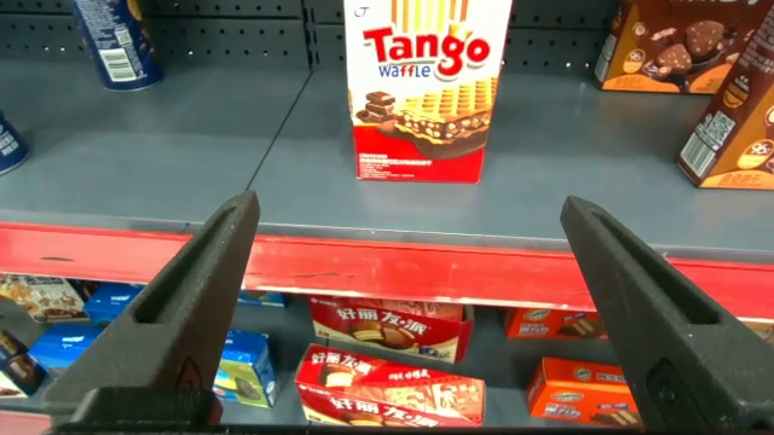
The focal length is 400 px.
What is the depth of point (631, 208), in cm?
28.1
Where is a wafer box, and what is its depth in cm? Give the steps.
Location: (422, 83)
Endpoints: (348, 91), (497, 91)
Span in pixels = 497 - 348 = 149 px
Physical span ~ 9.5 cm
Distance from the camera = focal length * physical span / span in pixels = 400 * 9.5 / 149 = 25.5 cm
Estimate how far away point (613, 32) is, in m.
0.405
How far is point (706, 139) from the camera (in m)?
0.286
